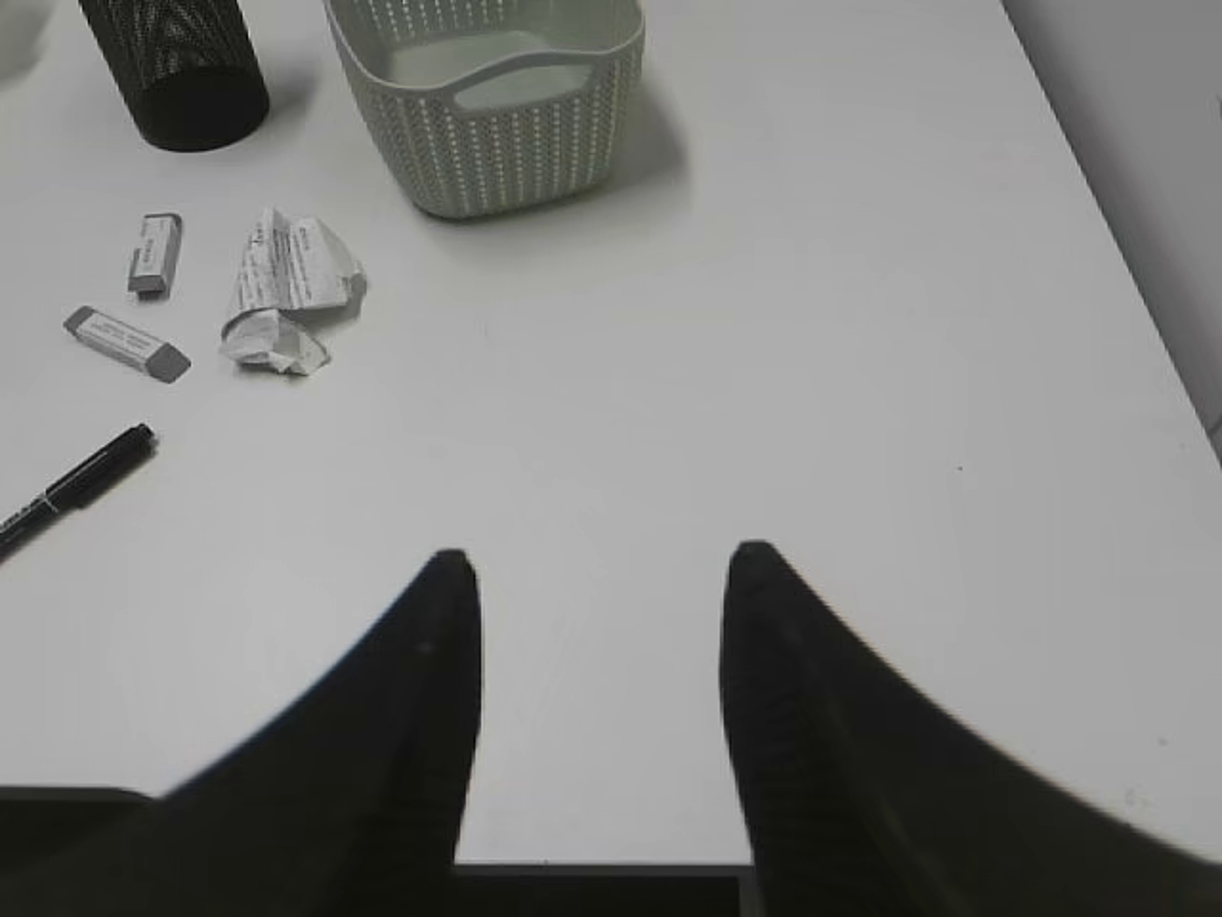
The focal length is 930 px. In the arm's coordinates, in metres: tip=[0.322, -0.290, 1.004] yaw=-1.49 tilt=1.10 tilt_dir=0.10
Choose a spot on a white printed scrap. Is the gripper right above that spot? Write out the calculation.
White printed scrap: pixel (298, 272)
Spot straight below the gripper: below the image
Gap right in the image ≈ -0.149 m
Gap up in the image ≈ 0.283 m
Image right, in the arm's axes = (cos(yaw), sin(yaw)) = (cos(-1.49), sin(-1.49)) = (0.081, -0.997)
Image up, in the arm's axes = (-sin(yaw), cos(yaw)) = (0.997, 0.081)
Move = gap right × image right + gap up × image up = -0.149 × (0.081, -0.997) + 0.283 × (0.997, 0.081) = (0.270, 0.171) m
Goal = tip + move = (0.322, -0.290) + (0.270, 0.171) = (0.592, -0.119) m
Distance to move = √(0.270² + 0.171²) = 0.320 m
Lined up (within 0.02 m)? 0.320 ≥ 0.02, so no
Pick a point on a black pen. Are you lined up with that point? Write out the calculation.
Black pen: pixel (90, 478)
Spot straight below the gripper: below the image
Gap right in the image ≈ -0.221 m
Gap up in the image ≈ 0.177 m
Image right, in the arm's axes = (cos(yaw), sin(yaw)) = (cos(-1.49), sin(-1.49)) = (0.081, -0.997)
Image up, in the arm's axes = (-sin(yaw), cos(yaw)) = (0.997, 0.081)
Move = gap right × image right + gap up × image up = -0.221 × (0.081, -0.997) + 0.177 × (0.997, 0.081) = (0.159, 0.235) m
Goal = tip + move = (0.322, -0.290) + (0.159, 0.235) = (0.481, -0.055) m
Distance to move = √(0.159² + 0.235²) = 0.284 m
Lined up (within 0.02 m)? 0.284 ≥ 0.02, so no
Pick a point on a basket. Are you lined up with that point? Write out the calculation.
Basket: pixel (493, 100)
Spot straight below the gripper: below the image
Gap right in the image ≈ -0.057 m
Gap up in the image ≈ 0.373 m
Image right, in the arm's axes = (cos(yaw), sin(yaw)) = (cos(-1.49), sin(-1.49)) = (0.081, -0.997)
Image up, in the arm's axes = (-sin(yaw), cos(yaw)) = (0.997, 0.081)
Move = gap right × image right + gap up × image up = -0.057 × (0.081, -0.997) + 0.373 × (0.997, 0.081) = (0.367, 0.087) m
Goal = tip + move = (0.322, -0.290) + (0.367, 0.087) = (0.689, -0.203) m
Distance to move = √(0.367² + 0.087²) = 0.377 m
Lined up (within 0.02 m)? 0.377 ≥ 0.02, so no
